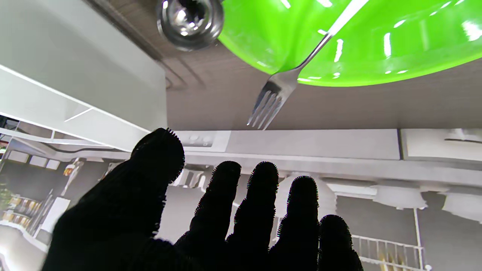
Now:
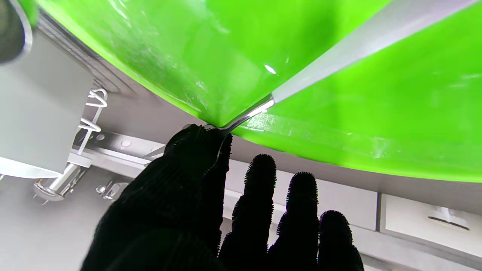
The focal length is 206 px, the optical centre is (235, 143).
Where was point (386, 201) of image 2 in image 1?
[406, 134]
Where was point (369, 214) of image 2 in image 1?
[392, 148]
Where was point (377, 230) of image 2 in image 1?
[401, 159]
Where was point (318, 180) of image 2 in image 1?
[343, 130]
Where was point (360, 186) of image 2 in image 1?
[381, 126]
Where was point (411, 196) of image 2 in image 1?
[426, 125]
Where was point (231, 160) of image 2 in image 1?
[263, 131]
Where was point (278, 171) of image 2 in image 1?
[307, 131]
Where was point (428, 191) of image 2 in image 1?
[439, 115]
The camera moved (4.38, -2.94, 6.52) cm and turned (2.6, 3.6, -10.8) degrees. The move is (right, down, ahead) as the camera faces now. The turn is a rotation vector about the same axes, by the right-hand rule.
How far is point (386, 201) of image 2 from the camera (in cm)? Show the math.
Same point in image 1: (406, 134)
Lens distortion: small
With the camera's turn undone = (406, 134) rotated by (-2.6, -3.6, 10.8) degrees = (384, 173)
Shift in y = 173 - 201 = -28 px
Pixels from centre = 173 - 143 = 30 px
Depth = (focal length * move down - pixels from centre * move ahead) / shift = (206 * (-2.94) - 30 * 6.52) / (-28) = (-605.64 - 195.6) / (-28) = -801.24 / (-28) = 28.6 cm
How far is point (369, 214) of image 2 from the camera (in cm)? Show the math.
Same point in image 1: (392, 148)
Lens distortion: small
With the camera's turn undone = (392, 148) rotated by (-2.6, -3.6, 10.8) degrees = (369, 184)
Shift in y = 184 - 214 = -30 px
Pixels from centre = 184 - 143 = 41 px
Depth = (focal length * move down - pixels from centre * move ahead) / shift = (206 * (-2.94) - 41 * 6.52) / (-30) = (-605.64 - 267.32) / (-30) = -872.96 / (-30) = 29.1 cm
